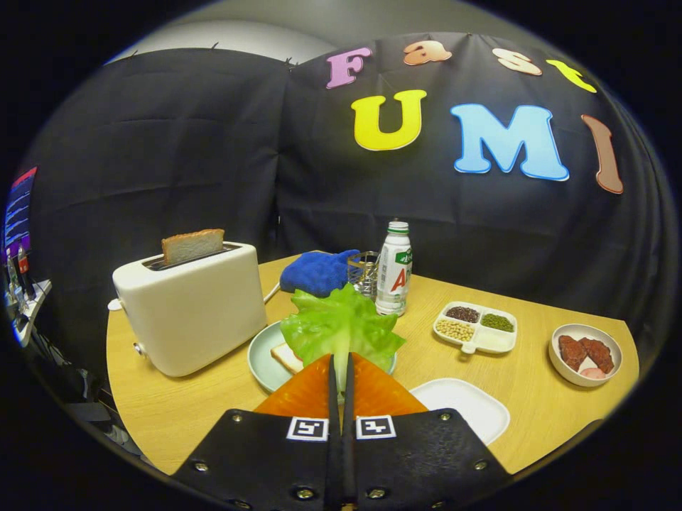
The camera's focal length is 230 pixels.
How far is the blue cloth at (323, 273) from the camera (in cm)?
57.3
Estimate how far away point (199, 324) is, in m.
0.263
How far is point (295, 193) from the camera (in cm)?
108.1
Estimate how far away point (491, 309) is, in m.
0.437
